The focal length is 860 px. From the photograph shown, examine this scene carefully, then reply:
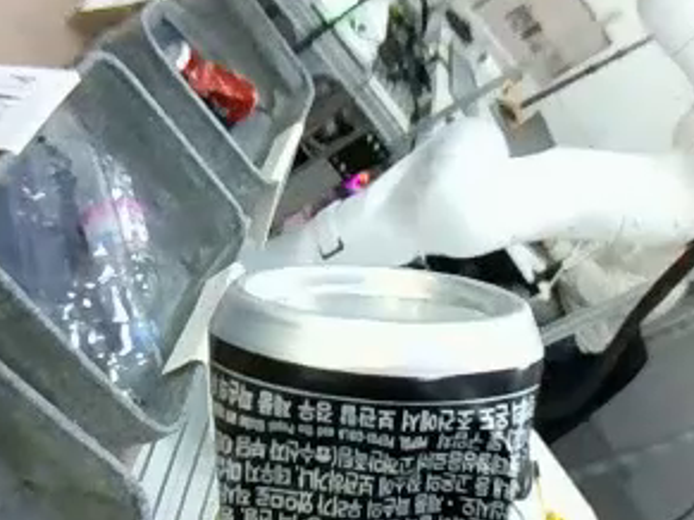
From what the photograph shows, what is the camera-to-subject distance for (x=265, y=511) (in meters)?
0.11

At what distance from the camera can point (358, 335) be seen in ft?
0.34

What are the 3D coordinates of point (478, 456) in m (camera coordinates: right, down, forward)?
(0.017, 0.025, 0.108)

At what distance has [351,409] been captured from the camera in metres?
0.10

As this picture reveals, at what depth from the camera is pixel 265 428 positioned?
10.7cm

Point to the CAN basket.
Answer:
(249, 36)

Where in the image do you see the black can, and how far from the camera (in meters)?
(368, 487), 0.108 meters

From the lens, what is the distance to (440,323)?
0.11m

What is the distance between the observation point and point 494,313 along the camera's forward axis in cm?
11.5

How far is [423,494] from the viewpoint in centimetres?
10.9

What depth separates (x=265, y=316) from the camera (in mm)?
107

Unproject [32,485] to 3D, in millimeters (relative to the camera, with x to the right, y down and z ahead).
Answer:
(-218, 154, 559)
